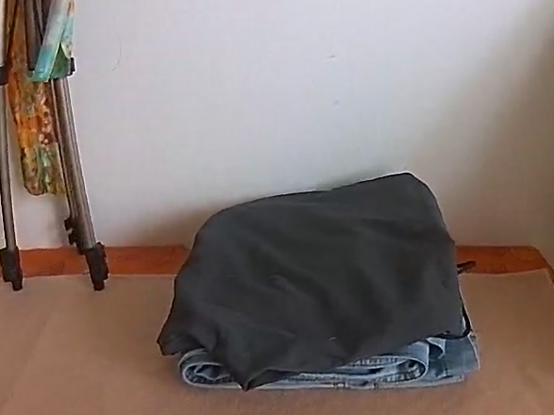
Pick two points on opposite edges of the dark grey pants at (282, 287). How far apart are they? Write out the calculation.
Physical size ≈ 25.4 cm
Endpoints: (170, 308), (454, 255)
Apparent size = √((454 - 170)² + (308 - 255)²) = 289 px
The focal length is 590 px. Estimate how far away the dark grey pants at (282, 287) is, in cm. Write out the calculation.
Depth = focal length × physical size / apparent size = 590 × 25.4 / 289 = 51.9 cm
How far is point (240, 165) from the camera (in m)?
0.677
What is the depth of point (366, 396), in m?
0.490
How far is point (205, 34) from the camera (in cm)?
59.1
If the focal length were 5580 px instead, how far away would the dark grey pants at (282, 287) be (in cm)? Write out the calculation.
Depth = focal length × physical size / apparent size = 5580 × 25.4 / 289 = 490.4 cm
